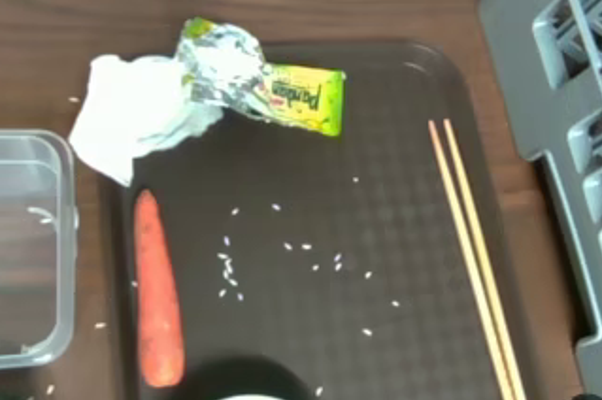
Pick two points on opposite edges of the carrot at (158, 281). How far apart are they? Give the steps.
Actual span ≈ 12.9 cm
Edge pixels: (156, 198), (162, 385)
Span in the image = √((162 − 156)² + (385 − 198)²) = 187 px
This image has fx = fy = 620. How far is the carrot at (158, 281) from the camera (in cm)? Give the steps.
Depth = focal length × actual span / span in the image = 620 × 12.9 / 187 = 42.8 cm
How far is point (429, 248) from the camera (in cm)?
47.2
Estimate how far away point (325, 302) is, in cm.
44.6
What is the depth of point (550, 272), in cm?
48.6
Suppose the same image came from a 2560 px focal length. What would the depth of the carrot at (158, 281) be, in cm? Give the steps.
Depth = focal length × actual span / span in the image = 2560 × 12.9 / 187 = 176.6 cm
